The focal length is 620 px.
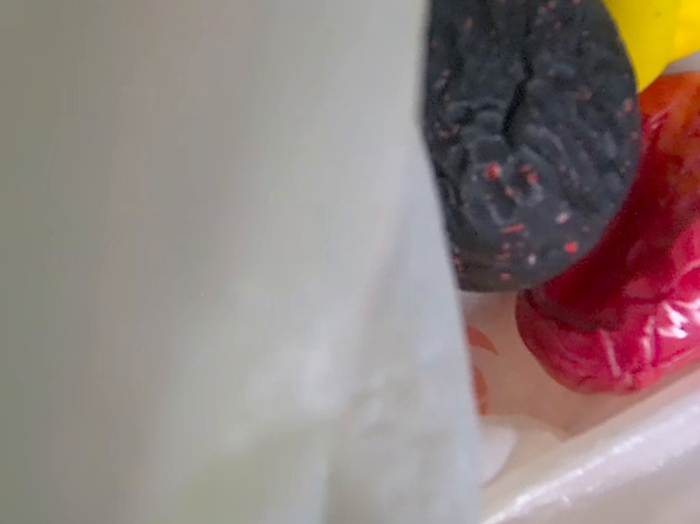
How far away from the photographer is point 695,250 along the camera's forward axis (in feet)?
0.322

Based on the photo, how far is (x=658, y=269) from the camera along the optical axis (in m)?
0.100

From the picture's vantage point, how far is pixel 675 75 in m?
0.103

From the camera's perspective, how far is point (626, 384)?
0.350 ft

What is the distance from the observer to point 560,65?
0.071 meters
